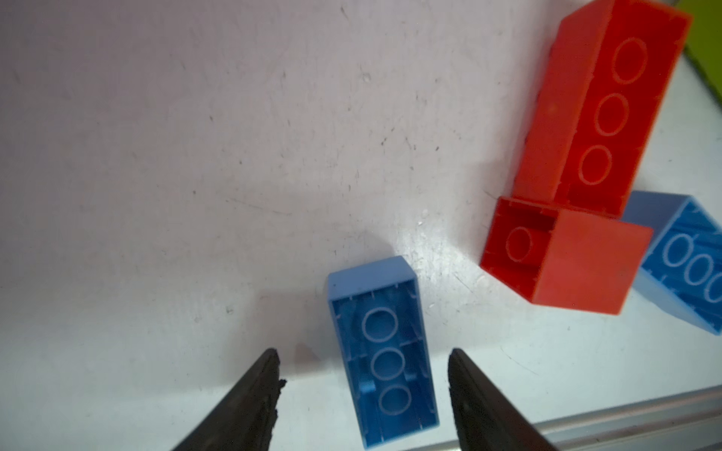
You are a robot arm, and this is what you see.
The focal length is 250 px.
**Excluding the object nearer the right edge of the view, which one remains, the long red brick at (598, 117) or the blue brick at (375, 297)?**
The blue brick.

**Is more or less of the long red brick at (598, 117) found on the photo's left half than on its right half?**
Less.

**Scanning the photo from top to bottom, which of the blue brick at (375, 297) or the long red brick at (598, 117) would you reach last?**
The blue brick.

